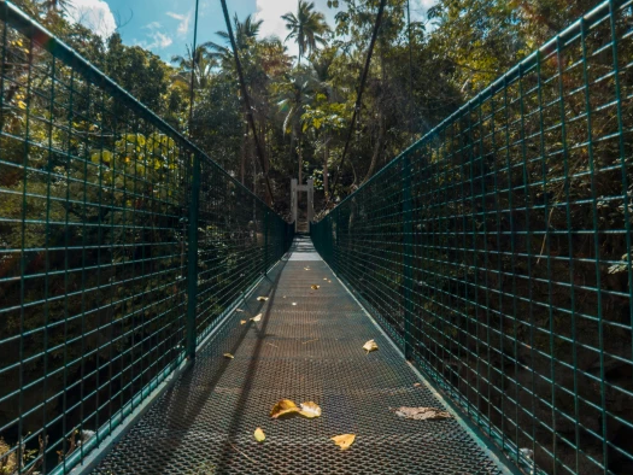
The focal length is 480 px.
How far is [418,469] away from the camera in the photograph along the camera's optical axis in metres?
1.40

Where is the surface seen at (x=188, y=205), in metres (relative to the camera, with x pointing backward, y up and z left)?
(-2.44, 0.17, 0.66)

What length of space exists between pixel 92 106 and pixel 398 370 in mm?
1709

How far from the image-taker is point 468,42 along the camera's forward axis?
7.31 metres

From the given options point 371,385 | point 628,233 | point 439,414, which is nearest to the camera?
point 628,233

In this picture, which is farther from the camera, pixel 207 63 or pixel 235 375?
pixel 207 63

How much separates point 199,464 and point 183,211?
1338 millimetres

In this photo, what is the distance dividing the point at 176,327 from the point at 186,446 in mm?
768

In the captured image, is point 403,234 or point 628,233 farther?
point 403,234

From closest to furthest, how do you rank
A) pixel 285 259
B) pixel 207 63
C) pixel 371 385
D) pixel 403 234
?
pixel 371 385 → pixel 403 234 → pixel 285 259 → pixel 207 63

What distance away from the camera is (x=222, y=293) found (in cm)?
347

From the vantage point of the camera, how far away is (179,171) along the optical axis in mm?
2291

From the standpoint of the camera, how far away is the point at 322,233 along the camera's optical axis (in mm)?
10411

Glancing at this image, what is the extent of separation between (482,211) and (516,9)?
547 centimetres

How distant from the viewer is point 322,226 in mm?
10326

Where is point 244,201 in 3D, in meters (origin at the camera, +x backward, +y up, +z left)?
(-4.96, 0.38, 0.76)

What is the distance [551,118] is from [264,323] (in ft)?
7.18

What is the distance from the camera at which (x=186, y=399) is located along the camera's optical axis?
6.20 ft

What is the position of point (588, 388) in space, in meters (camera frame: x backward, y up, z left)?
(-6.92, -2.11, -3.82)

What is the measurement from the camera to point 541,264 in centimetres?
573

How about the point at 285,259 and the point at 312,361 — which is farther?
the point at 285,259

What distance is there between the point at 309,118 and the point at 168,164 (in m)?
9.09

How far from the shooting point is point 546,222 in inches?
50.0
